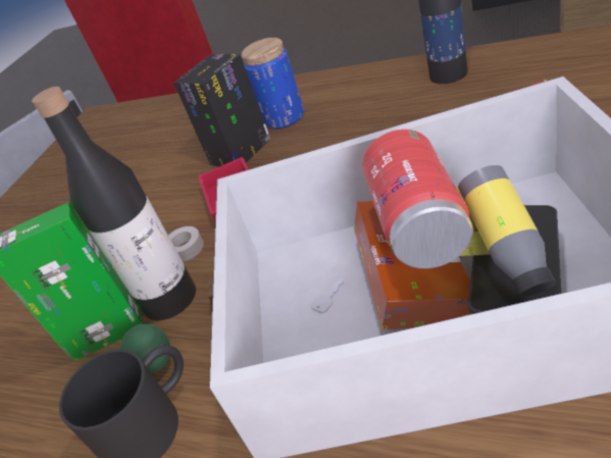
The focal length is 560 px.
Query: Between point (x=473, y=316) and the mug seen at (x=109, y=395), what's closest to the camera?
Result: point (x=473, y=316)
Query: Between the box seen at (x=64, y=281) and the jar seen at (x=416, y=200), what's closest to the camera?
Result: the jar
Query: i need the depth for point (x=456, y=140)
(in millimeters)
Result: about 662mm
Query: Say the depth of point (x=117, y=335). (in millimeters)
Result: about 677mm
Query: depth from camera for point (x=218, y=188)
(in millimeters)
Result: about 659mm
Query: I want to know how far point (x=27, y=393) is from the camera. (in millimeters)
Result: about 654mm
Query: How much distance separates the camera from point (x=295, y=341)? (in millimeters)
Result: about 608mm
Query: What distance is point (x=350, y=260) from the camera at? (in millimeters)
Result: about 680mm
